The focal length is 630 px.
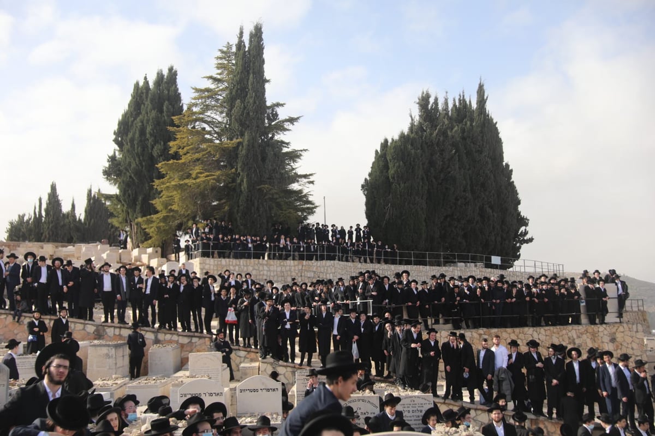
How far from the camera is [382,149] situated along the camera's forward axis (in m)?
30.5

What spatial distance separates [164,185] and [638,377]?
19397mm

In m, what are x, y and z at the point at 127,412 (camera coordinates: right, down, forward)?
(-2.81, 2.73, 8.79)

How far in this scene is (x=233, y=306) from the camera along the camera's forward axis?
14336 mm

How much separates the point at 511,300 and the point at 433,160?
576 inches

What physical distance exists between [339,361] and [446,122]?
29.8m

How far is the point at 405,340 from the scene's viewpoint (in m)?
12.3

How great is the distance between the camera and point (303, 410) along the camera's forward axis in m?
3.29

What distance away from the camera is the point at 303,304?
584 inches

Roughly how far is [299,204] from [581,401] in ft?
55.7

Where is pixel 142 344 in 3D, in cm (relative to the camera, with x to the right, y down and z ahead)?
(-381, 262, 1291)

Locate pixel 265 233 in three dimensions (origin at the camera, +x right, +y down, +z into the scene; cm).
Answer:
(-253, 64, 2556)

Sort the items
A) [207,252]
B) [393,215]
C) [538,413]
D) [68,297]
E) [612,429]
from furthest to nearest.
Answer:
[393,215] > [207,252] > [68,297] > [538,413] > [612,429]

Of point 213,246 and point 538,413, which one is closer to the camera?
point 538,413

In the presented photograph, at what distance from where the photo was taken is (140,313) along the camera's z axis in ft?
47.9

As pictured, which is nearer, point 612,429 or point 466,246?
point 612,429

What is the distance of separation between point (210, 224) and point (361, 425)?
15.5 metres

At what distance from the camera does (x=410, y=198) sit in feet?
95.3

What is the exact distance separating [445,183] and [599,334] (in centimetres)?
1282

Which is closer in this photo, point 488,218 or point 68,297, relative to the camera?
point 68,297

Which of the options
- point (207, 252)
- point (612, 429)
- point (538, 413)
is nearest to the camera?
point (612, 429)

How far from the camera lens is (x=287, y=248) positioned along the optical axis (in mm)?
23391

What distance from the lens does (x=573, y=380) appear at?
38.6 feet
